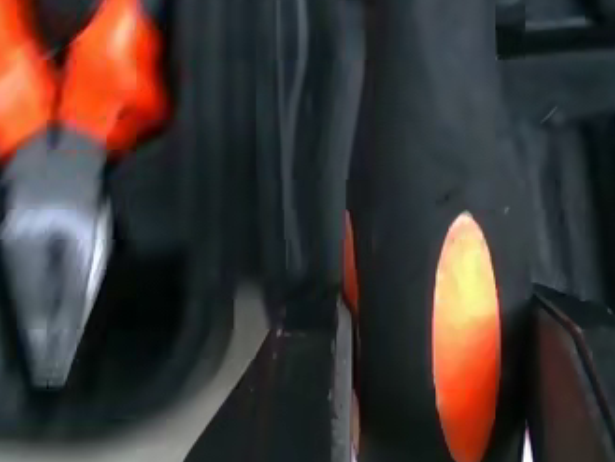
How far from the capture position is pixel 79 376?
12.9 centimetres

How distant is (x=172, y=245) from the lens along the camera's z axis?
13.2cm

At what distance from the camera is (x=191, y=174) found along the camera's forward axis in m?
0.13

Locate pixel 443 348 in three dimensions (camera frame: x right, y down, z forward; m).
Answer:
(0.015, 0.013, 0.082)

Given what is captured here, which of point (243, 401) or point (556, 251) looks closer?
point (243, 401)

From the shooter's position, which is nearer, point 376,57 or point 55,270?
point 376,57

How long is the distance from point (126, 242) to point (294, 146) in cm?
3.4

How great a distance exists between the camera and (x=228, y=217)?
0.13 m

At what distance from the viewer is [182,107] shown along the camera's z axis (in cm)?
13.8

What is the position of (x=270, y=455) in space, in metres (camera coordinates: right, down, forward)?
(-0.003, 0.019, 0.063)

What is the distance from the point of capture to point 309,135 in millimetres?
137

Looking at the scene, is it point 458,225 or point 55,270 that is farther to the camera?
point 55,270

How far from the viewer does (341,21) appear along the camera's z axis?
0.14 meters

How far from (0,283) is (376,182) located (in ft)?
0.26

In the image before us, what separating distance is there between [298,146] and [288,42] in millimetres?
19

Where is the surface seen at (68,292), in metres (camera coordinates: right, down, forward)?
(-0.041, 0.011, 0.129)

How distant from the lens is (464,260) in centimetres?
8.2

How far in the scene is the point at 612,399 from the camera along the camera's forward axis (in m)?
0.07

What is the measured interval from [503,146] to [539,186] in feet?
0.18

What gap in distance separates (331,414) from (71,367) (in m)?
0.07
